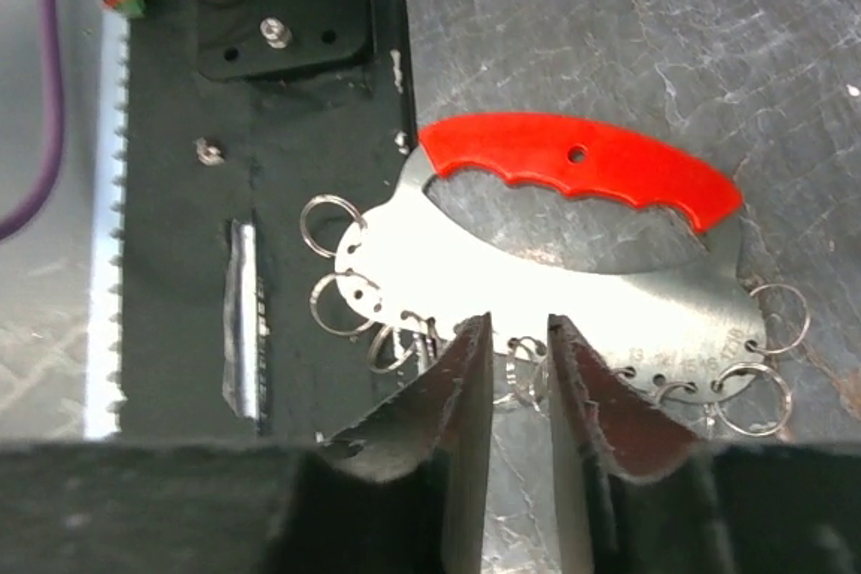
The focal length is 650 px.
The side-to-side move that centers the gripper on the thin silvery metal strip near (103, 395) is 0.15m to the left.
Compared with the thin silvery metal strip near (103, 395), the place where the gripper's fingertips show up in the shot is higher.
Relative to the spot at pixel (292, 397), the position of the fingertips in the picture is higher.
